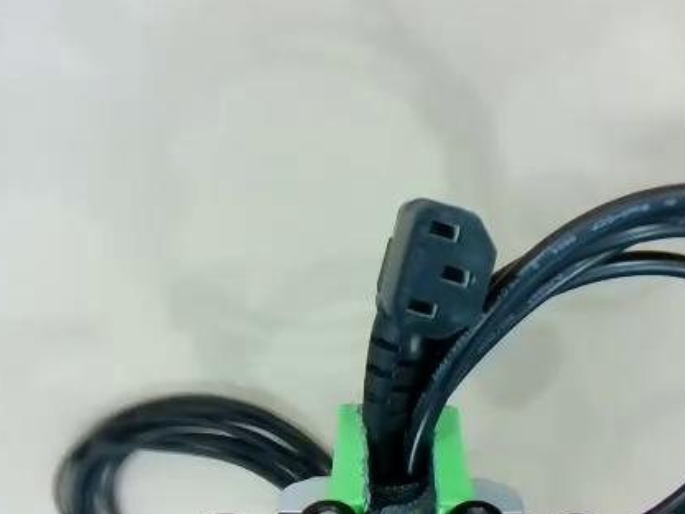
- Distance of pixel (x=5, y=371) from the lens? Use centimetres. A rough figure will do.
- 26 cm.
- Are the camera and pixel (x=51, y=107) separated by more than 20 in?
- No.
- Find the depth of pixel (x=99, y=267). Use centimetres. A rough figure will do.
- 24 cm.
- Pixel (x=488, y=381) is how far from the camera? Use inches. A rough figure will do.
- 10 in.
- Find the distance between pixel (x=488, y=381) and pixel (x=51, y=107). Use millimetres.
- 225 mm.
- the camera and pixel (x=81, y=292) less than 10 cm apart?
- No.
